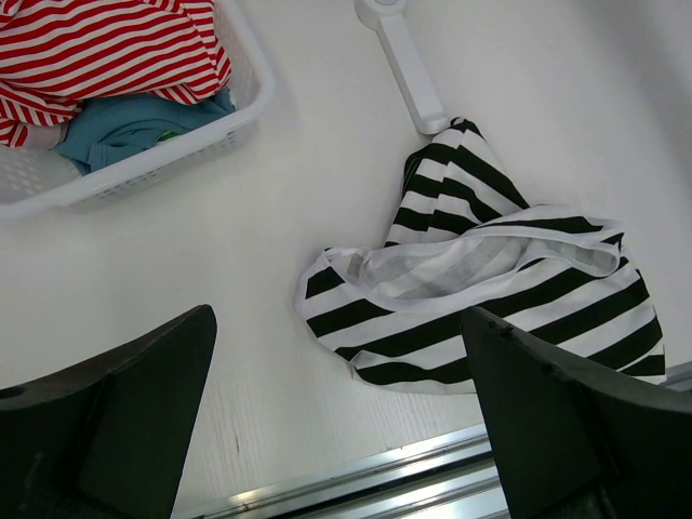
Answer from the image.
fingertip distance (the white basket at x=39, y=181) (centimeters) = 39.4
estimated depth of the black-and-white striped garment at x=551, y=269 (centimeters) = 40.1
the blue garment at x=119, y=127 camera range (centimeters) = 38.7
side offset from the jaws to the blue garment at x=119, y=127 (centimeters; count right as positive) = -21.1
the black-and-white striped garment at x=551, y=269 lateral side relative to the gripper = right
